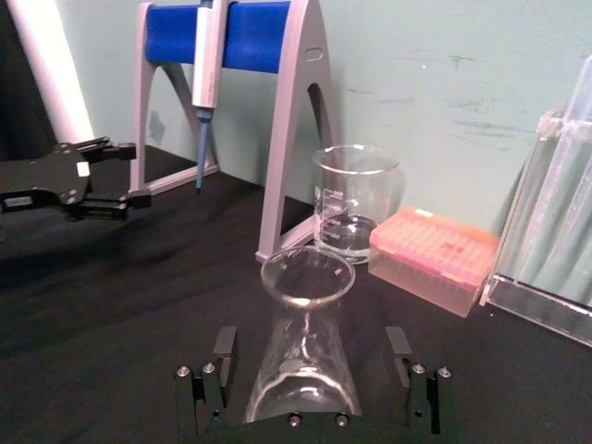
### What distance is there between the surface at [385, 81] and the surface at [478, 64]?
Approx. 9.9 cm

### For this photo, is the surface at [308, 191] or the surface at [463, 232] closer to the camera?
The surface at [463, 232]

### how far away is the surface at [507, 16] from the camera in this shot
Approx. 31.5 cm

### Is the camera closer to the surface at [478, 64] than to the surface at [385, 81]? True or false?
True

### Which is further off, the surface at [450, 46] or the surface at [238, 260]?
The surface at [238, 260]

